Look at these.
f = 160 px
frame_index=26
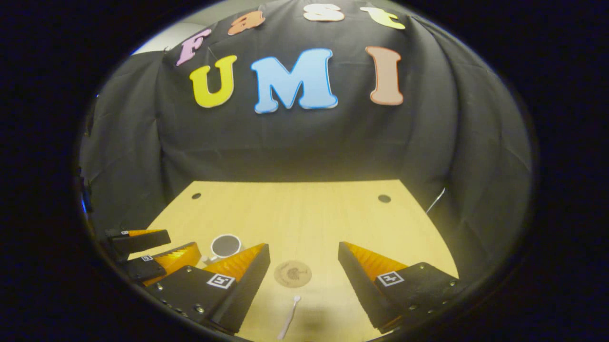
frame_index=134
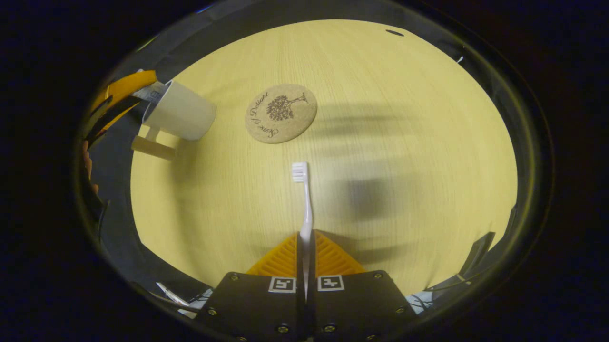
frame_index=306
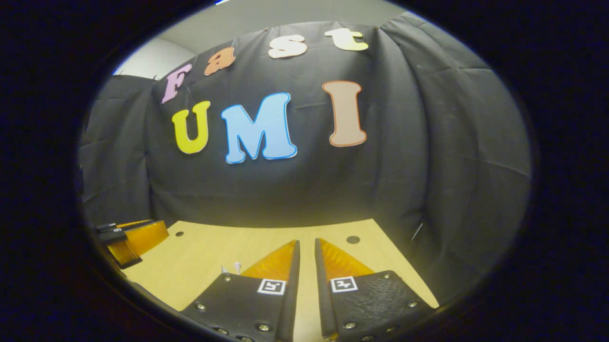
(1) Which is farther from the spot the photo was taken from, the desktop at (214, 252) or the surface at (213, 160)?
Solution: Farther: the surface at (213, 160)
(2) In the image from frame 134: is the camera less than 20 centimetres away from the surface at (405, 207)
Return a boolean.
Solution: true
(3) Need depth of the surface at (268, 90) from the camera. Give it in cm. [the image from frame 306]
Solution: Looks like 44.1 centimetres.
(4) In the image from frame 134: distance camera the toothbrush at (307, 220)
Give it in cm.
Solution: I'd say 15.2 centimetres.
